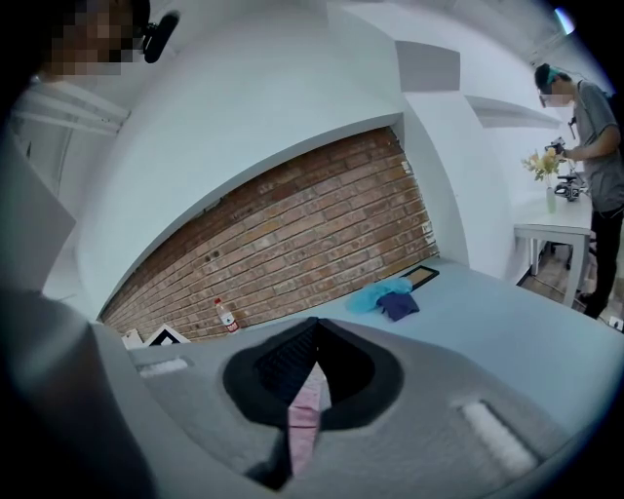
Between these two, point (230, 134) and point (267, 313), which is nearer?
point (230, 134)

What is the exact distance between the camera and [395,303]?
421mm

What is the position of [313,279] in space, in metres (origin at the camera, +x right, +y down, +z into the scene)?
(-0.004, 0.157, 0.677)

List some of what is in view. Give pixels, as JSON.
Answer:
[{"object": "pink garment", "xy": [306, 413]}]

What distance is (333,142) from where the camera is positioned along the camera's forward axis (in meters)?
0.587

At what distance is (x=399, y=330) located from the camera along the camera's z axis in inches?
13.60

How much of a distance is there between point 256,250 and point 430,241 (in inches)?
33.49

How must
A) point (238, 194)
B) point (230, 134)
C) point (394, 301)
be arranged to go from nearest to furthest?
1. point (394, 301)
2. point (230, 134)
3. point (238, 194)

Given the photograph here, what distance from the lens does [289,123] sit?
1.516 feet

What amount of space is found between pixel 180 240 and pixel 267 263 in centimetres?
57.8

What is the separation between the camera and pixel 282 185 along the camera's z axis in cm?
62.9

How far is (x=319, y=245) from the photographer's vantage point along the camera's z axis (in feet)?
2.149

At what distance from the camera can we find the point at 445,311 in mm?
313

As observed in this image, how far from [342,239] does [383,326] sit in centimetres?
38.5

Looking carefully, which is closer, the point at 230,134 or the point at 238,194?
the point at 230,134

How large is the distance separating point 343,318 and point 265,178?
68.2 centimetres

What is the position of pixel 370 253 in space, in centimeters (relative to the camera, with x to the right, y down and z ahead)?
(25.8, 3.7, 64.6)

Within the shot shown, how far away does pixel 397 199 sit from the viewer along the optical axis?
0.606 metres
